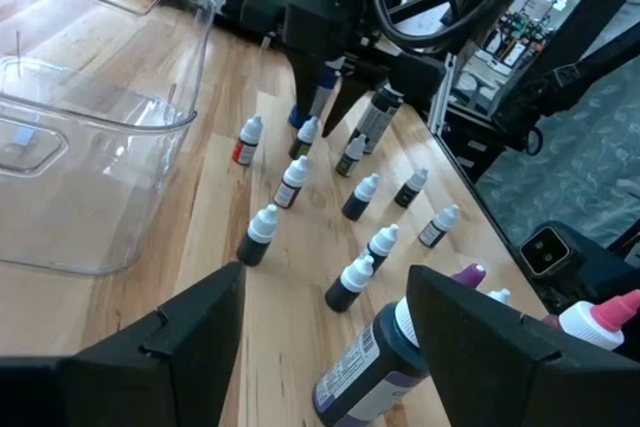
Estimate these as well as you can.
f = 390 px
Stitching this image onto the left end of a panorama, would the white-capped bottle at (442, 223) sit nearer the stitch line than the far edge?
Yes.

If a spotlight crossed the photo starting at the left edge, would it light the white-capped bottle at (442, 223) before or after lighting the centre?
After.

